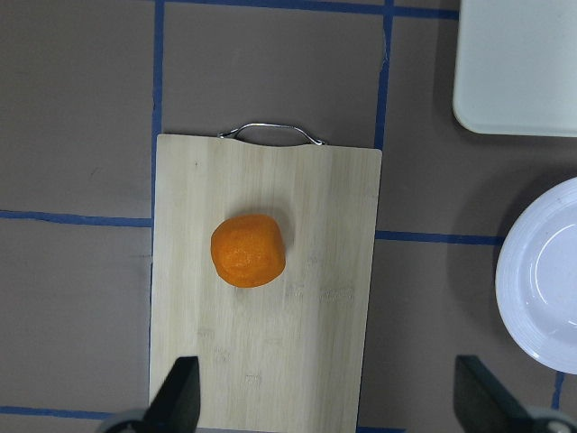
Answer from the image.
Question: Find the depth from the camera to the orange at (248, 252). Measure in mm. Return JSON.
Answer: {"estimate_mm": 398}

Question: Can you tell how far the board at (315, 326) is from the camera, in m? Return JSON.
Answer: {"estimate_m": 0.472}

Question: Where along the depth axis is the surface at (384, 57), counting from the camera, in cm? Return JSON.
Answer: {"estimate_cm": 44.4}

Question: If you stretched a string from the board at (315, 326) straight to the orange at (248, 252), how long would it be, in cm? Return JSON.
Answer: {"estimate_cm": 13.6}

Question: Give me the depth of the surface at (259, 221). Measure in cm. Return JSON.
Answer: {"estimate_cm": 41.7}

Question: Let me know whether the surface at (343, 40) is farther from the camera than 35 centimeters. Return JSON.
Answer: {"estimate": true}

